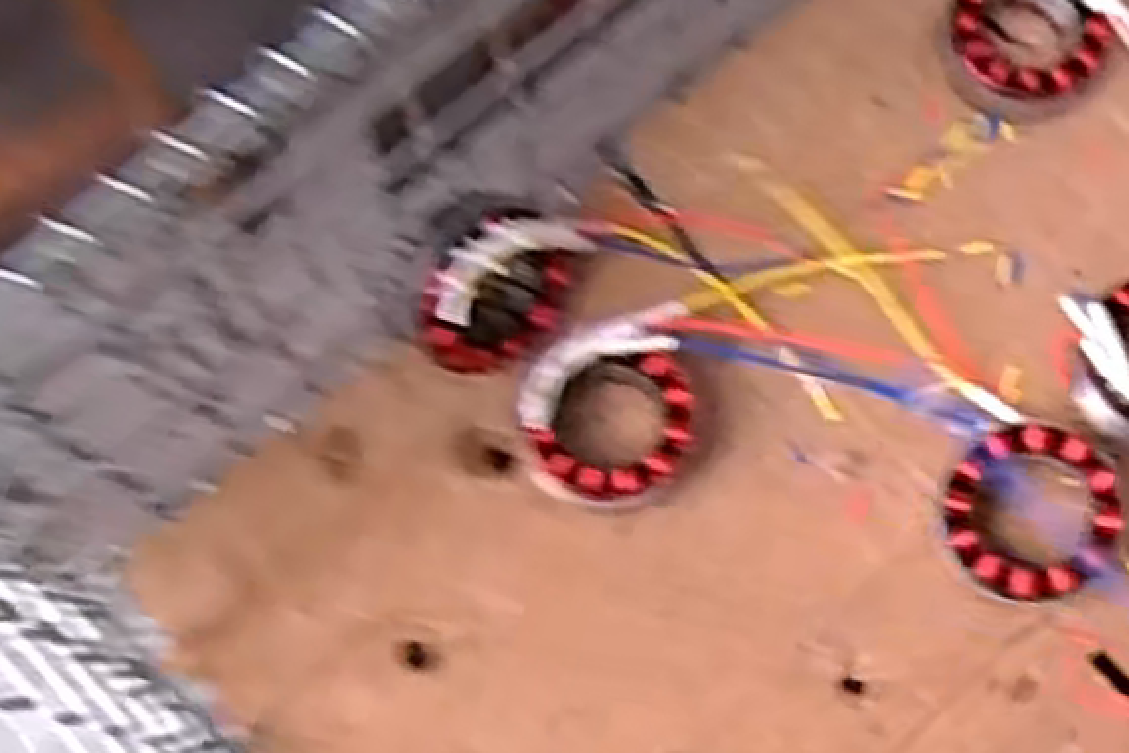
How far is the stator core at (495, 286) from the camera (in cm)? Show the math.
Endpoints: (520, 203), (472, 374)
Real size ≈ 8.6 cm
Size in the image = √((520 - 472)² + (374 - 203)²) = 178 px
Focal length ≈ 1540 px
Depth = focal length × real size / size in the image = 1540 × 8.6 / 178 = 74.4 cm
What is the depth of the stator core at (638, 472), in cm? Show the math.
Endpoints: (607, 320), (607, 506)
Real size ≈ 9.2 cm
Size in the image = 506 - 320 = 186 px
Depth = focal length × real size / size in the image = 1540 × 9.2 / 186 = 76.2 cm
